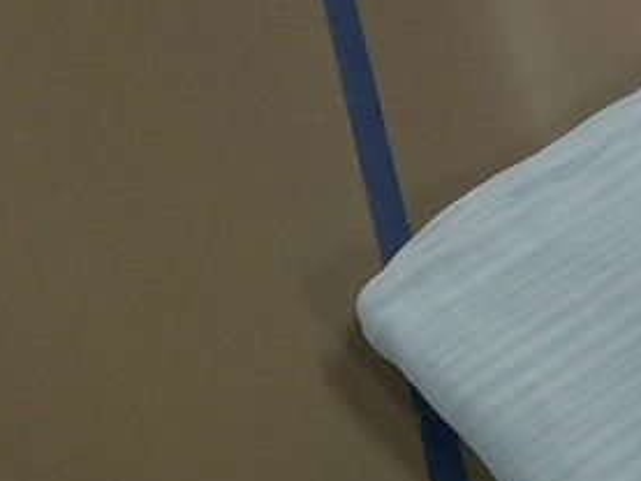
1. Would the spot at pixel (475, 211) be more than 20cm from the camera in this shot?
Yes
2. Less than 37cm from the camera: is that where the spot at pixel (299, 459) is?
Yes
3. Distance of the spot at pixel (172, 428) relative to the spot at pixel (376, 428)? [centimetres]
5.4cm
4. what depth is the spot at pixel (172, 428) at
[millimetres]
286mm
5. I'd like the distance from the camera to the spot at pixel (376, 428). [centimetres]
28.8cm
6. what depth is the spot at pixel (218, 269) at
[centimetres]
30.5cm
